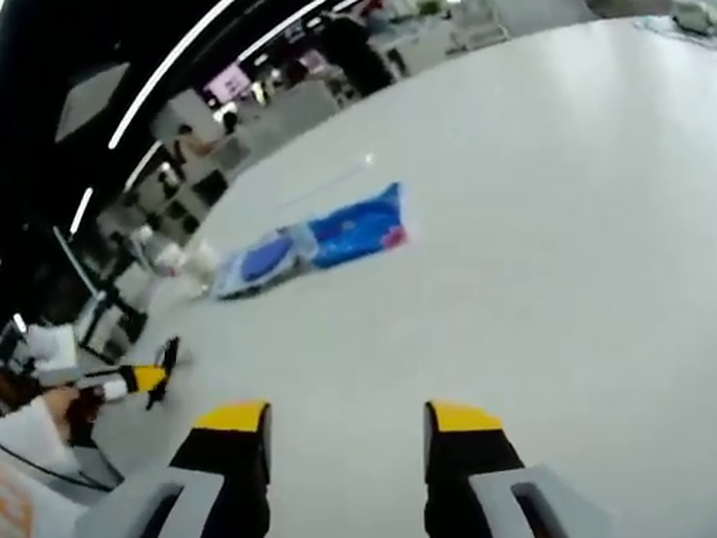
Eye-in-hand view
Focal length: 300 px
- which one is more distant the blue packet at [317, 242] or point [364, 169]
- Point [364, 169]
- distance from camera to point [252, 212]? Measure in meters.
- 0.702 m
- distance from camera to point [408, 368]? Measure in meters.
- 0.218 m
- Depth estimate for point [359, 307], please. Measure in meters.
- 0.290 m
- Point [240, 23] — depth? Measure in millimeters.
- 3103 mm
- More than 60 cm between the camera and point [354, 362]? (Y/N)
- N
